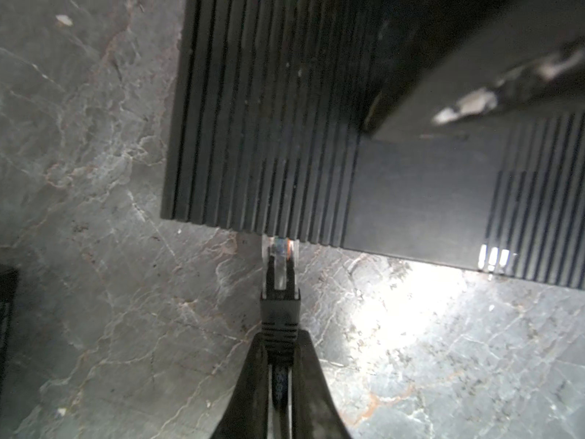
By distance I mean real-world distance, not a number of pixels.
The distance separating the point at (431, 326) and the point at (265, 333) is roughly 6.8 centimetres.
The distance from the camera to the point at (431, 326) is 10.3 centimetres.
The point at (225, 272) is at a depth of 9.6 centimetres.
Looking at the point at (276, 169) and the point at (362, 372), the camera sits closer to the point at (276, 169).
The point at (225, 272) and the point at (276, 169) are 4.8 centimetres apart.
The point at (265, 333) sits 8.3 centimetres from the camera.
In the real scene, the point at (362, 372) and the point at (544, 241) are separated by 7.5 centimetres, point to point.
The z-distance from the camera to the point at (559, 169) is 7.5 centimetres.
